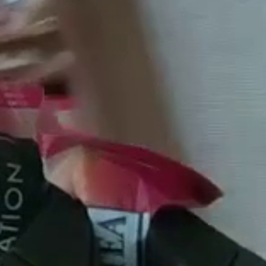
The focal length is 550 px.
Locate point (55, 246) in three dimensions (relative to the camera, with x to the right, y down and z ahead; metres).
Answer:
(-0.011, 0.016, 0.076)

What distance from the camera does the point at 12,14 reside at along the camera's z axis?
0.648 feet

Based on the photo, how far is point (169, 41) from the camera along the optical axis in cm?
23.2

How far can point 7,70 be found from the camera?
20.0 centimetres

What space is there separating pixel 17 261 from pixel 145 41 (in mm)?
178

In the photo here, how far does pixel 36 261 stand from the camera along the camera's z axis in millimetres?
72

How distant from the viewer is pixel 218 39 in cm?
21.9

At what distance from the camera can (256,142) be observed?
21.4 cm

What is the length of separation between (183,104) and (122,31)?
0.039 metres

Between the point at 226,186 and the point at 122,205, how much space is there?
0.450ft

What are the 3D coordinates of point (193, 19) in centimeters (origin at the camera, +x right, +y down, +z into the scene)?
(2.3, -4.5, 22.5)

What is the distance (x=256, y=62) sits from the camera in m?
0.211

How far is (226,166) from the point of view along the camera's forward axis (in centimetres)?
22.2

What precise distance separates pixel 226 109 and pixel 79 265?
0.511ft

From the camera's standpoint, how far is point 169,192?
0.306 feet

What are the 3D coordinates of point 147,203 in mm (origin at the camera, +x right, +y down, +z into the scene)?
(2, 11, 92)
